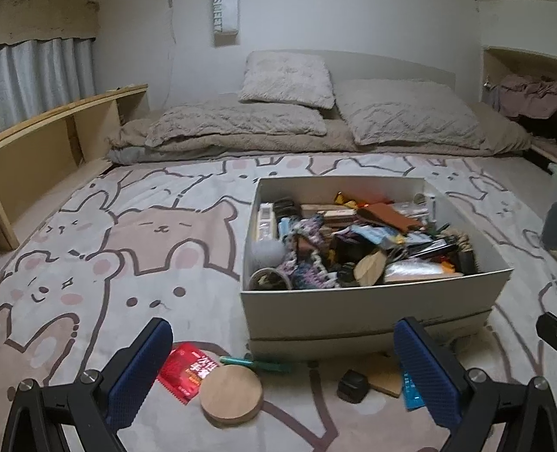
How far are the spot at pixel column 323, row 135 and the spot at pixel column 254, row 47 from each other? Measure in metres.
approximately 0.639m
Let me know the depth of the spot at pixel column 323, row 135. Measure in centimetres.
approximately 91.5cm
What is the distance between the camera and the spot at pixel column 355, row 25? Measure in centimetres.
approximately 100.7cm
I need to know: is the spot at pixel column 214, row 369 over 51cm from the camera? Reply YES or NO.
NO
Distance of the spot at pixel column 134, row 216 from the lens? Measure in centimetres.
approximately 57.0cm
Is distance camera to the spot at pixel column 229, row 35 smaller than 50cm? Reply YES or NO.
NO
